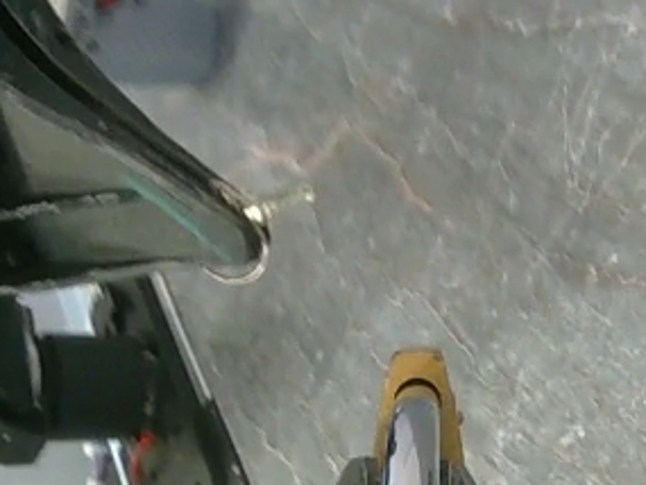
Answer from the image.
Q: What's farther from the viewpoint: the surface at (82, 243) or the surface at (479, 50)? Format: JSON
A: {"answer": "surface at (479, 50)"}
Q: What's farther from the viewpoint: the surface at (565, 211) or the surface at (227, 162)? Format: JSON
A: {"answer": "surface at (227, 162)"}
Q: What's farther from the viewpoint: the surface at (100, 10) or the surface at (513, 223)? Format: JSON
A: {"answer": "surface at (100, 10)"}
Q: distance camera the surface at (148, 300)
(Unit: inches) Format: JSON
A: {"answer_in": 21.7}
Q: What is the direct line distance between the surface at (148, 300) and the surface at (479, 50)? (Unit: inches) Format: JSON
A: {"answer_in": 11.3}
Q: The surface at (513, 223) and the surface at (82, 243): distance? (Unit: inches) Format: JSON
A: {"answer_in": 5.7}
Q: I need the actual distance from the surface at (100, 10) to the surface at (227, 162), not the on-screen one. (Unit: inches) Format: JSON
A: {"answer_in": 3.8}
